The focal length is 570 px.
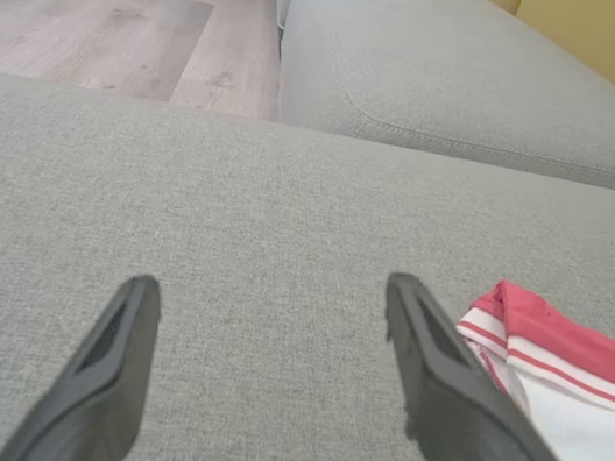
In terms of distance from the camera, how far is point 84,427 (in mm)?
70

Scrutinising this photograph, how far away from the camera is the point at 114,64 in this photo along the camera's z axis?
151.7 centimetres

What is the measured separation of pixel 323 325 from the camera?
0.263m

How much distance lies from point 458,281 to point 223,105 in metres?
1.235

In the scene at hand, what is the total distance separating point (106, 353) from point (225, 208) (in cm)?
24.4

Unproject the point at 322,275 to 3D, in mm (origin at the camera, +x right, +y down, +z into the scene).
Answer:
(7, 23, 293)

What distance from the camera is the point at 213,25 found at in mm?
2076

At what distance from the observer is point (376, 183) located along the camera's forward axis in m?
0.400

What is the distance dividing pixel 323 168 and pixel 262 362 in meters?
0.195

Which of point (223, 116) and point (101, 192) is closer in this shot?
point (101, 192)

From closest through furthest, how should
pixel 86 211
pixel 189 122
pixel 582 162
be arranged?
pixel 86 211, pixel 189 122, pixel 582 162

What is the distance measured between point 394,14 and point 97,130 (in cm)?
77.0

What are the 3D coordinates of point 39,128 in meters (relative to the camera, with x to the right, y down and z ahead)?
(-0.178, -0.068, 0.366)

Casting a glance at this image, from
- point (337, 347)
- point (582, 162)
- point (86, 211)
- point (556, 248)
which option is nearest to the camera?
point (337, 347)

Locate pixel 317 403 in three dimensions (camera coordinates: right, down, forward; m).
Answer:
(0.004, 0.070, 0.228)

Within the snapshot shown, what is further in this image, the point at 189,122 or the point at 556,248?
the point at 189,122

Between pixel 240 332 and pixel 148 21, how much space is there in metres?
1.897

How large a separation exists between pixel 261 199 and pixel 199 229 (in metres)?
0.052

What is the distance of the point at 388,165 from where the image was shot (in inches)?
17.22

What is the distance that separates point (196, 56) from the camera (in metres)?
1.740

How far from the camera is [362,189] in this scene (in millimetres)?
384

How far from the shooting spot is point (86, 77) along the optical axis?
55.34 inches
